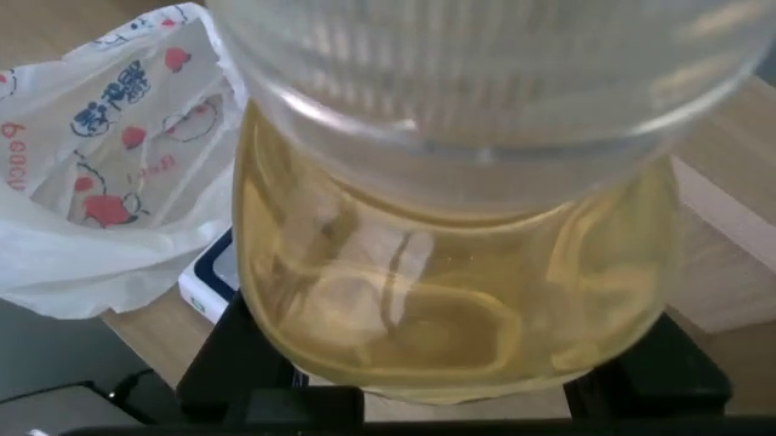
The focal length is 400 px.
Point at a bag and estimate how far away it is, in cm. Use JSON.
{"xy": [123, 114], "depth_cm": 44.3}
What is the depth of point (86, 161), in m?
0.424
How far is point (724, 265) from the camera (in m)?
0.467
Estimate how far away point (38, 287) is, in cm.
34.4
